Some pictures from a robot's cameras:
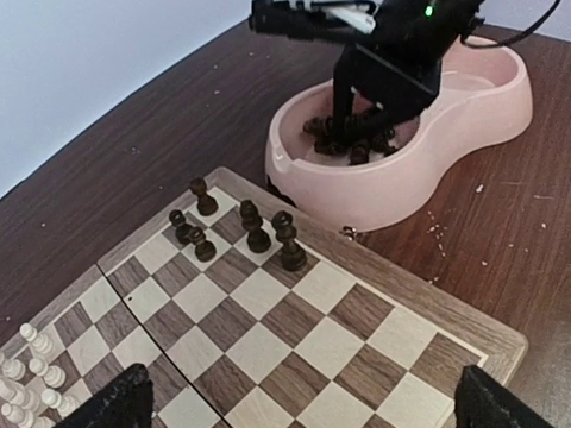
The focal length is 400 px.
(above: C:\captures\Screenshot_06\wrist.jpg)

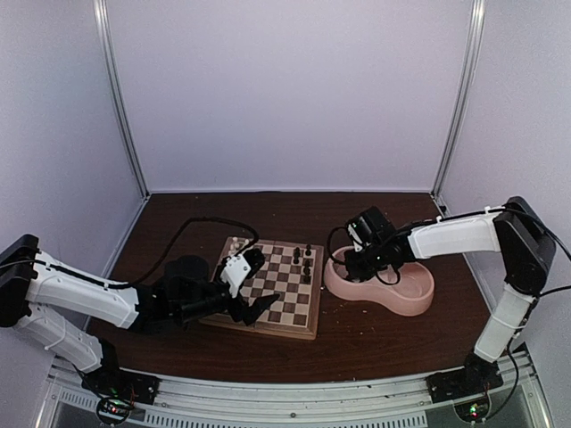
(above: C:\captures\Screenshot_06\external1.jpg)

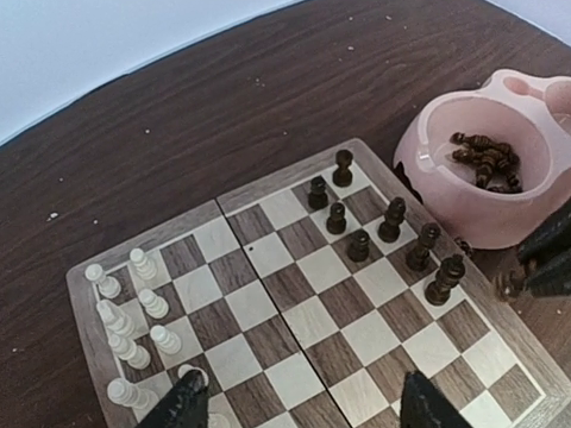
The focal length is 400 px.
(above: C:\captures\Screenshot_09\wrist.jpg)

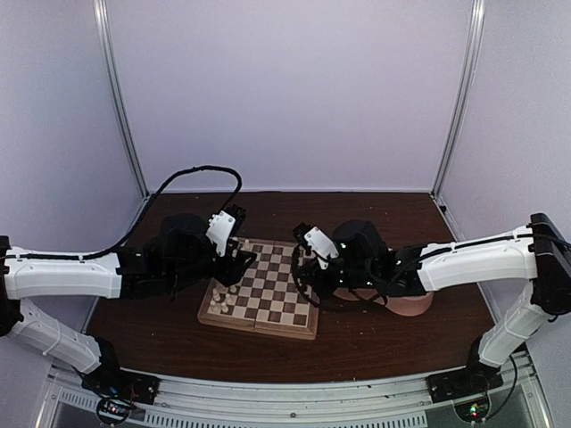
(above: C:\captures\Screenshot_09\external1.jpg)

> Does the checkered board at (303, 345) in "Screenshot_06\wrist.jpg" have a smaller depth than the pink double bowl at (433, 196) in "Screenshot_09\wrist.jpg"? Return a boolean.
true
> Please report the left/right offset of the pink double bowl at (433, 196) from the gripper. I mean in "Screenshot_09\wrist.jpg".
10.6 centimetres to the right
